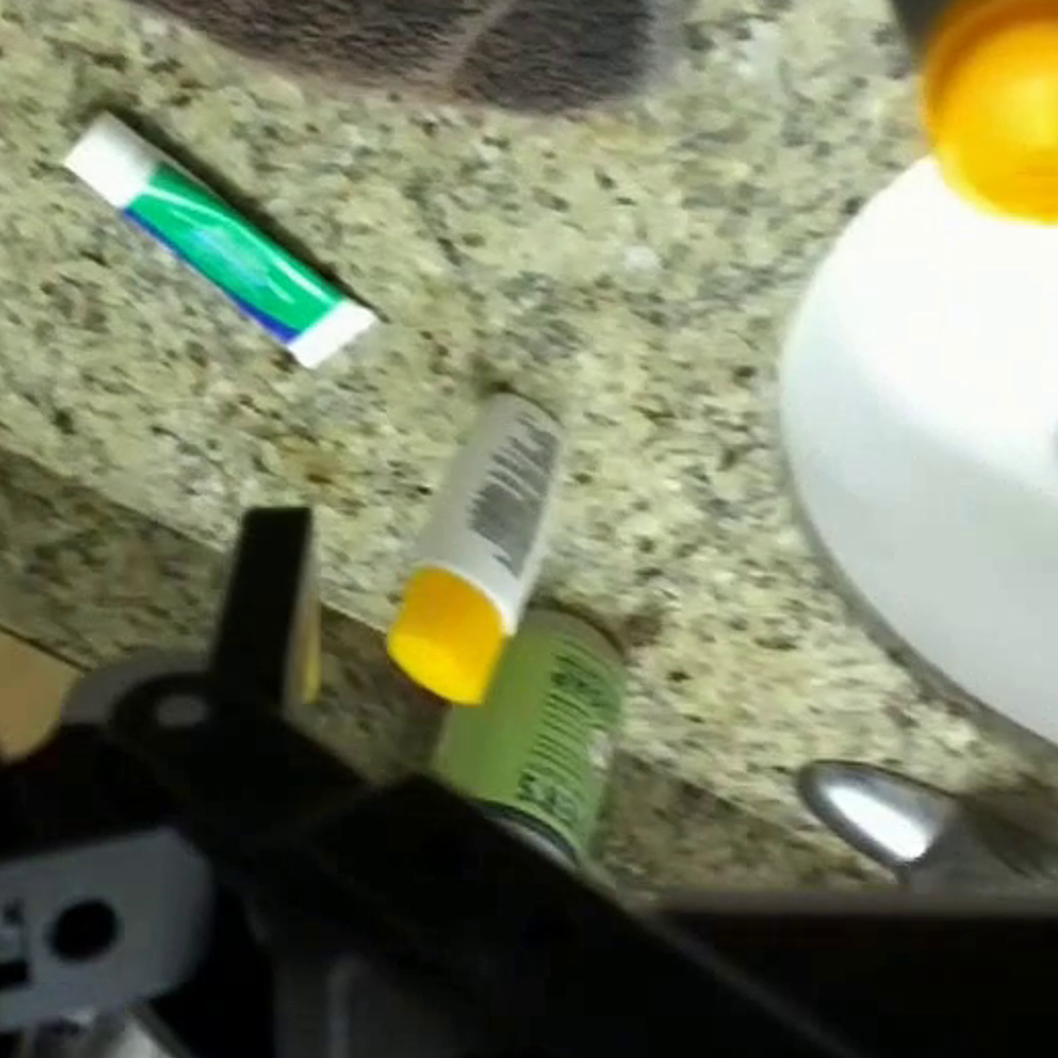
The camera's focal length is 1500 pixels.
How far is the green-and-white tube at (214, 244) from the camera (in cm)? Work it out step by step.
Real size ~ 11.5 cm
Endpoints: (80, 141), (345, 344)
Apparent size = sqrt((345 - 80)**2 + (344 - 141)**2) = 334 px
Depth = focal length * real size / apparent size = 1500 * 11.5 / 334 = 51.6 cm
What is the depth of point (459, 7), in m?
0.40
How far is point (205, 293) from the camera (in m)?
0.55
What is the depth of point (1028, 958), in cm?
9.1
